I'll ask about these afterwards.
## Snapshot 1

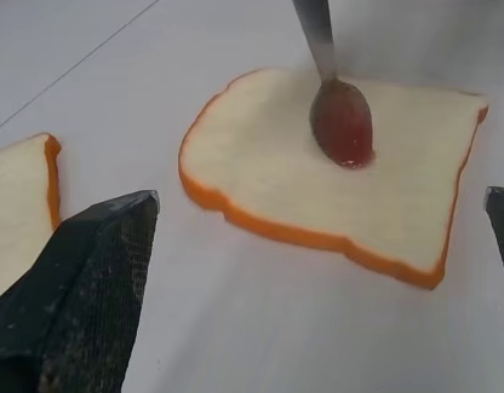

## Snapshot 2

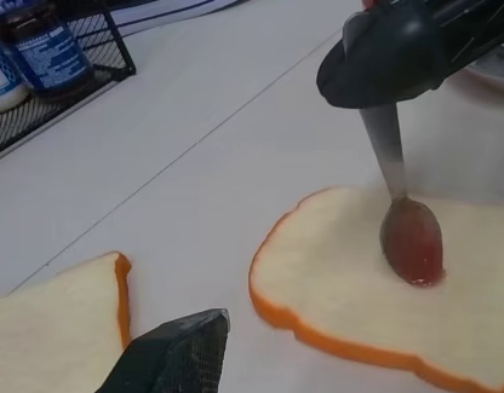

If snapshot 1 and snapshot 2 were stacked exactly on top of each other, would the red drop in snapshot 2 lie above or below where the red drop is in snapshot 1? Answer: Below.
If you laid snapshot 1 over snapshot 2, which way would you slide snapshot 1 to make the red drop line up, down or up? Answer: Down.
